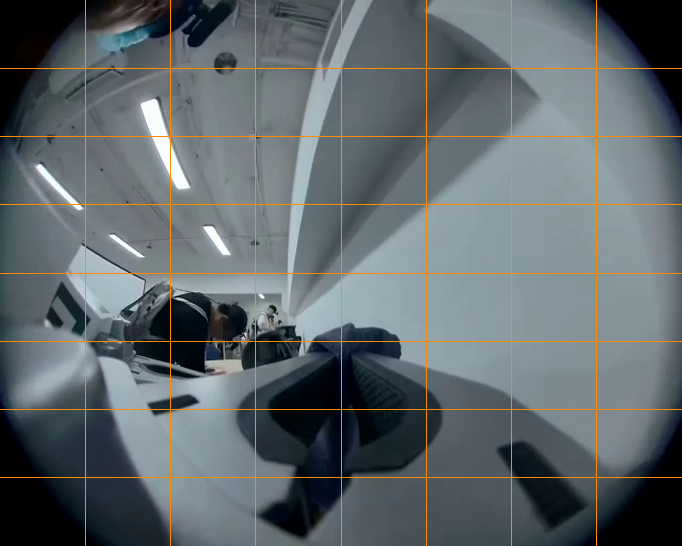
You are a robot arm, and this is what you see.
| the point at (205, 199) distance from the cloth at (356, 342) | 331cm |
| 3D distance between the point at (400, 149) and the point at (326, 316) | 77cm |
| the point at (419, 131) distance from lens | 22cm |
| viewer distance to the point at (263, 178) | 183cm |
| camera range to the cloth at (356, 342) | 11cm |
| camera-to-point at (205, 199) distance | 207cm |
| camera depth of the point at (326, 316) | 83cm |
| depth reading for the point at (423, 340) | 24cm |
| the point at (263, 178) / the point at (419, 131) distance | 224cm |
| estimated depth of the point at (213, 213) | 239cm |
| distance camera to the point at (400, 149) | 27cm |
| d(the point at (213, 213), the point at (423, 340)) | 352cm |
